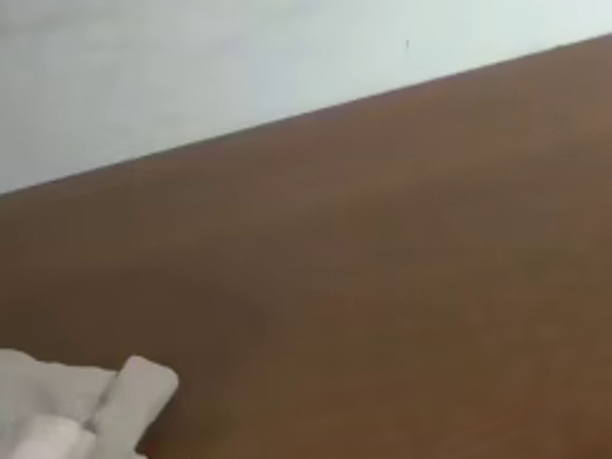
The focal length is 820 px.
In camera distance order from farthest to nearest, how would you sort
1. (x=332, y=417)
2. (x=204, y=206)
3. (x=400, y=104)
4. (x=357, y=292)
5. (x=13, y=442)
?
1. (x=400, y=104)
2. (x=204, y=206)
3. (x=357, y=292)
4. (x=332, y=417)
5. (x=13, y=442)

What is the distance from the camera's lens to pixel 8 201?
60.8 cm

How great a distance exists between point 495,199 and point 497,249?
0.169 ft

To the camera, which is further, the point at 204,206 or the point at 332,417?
the point at 204,206

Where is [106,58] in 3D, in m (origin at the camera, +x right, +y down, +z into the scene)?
(-0.145, -0.124, 0.588)

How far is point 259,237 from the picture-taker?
1.587 feet

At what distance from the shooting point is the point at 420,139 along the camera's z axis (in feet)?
1.784

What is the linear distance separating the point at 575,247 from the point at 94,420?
0.244m

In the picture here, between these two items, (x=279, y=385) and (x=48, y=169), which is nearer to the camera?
(x=279, y=385)

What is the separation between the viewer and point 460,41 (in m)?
0.616

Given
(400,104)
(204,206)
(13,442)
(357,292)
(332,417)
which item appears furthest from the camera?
(400,104)

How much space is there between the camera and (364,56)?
612mm

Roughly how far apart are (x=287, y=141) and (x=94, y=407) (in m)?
0.278

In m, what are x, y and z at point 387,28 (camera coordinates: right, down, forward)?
(0.060, -0.150, 0.604)

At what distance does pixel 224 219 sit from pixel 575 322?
23.1 centimetres

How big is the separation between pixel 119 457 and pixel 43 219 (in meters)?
0.277

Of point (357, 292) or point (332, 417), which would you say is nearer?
point (332, 417)

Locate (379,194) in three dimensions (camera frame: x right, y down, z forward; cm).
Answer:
(4.5, -2.1, 49.4)

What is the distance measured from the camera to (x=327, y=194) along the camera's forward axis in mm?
508

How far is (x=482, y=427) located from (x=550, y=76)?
0.338 metres

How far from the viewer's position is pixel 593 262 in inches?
15.57

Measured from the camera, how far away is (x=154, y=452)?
1.154 ft

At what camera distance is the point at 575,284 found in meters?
0.384
